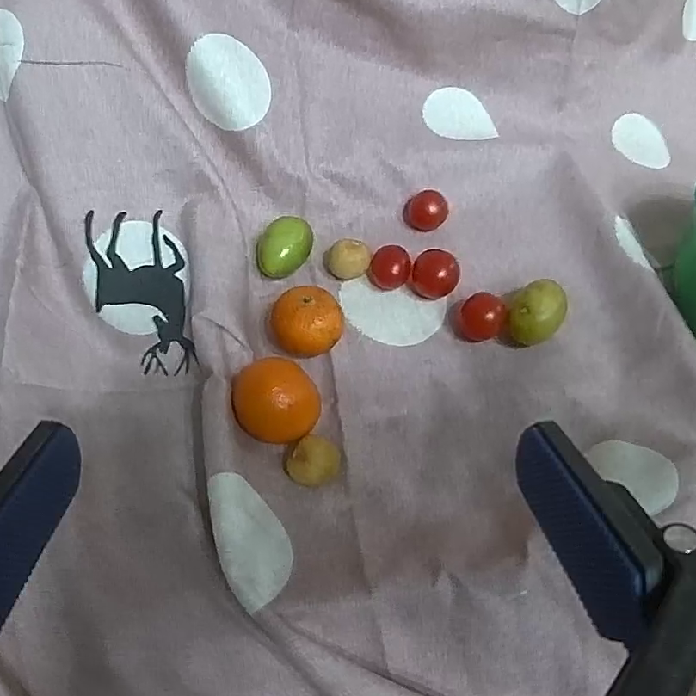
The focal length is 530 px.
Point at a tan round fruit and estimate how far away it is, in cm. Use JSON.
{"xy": [314, 461], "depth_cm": 24.7}
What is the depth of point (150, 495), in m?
0.247
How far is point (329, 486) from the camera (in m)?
0.252
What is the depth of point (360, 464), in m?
0.261
